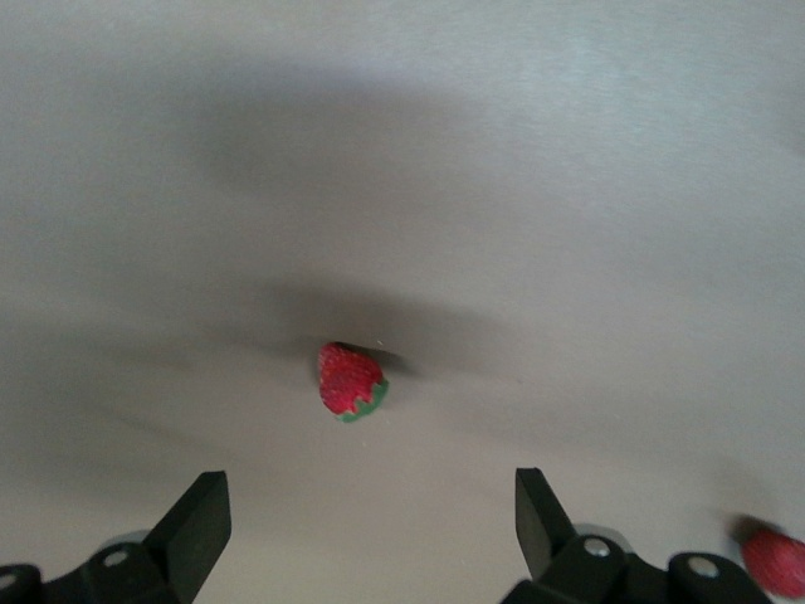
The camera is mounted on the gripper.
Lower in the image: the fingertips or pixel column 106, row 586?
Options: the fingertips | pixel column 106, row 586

pixel column 106, row 586

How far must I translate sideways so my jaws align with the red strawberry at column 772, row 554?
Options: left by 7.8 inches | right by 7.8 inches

right by 7.8 inches

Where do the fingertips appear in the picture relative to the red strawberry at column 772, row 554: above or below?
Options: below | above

above

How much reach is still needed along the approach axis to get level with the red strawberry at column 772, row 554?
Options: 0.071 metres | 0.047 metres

0.071 metres

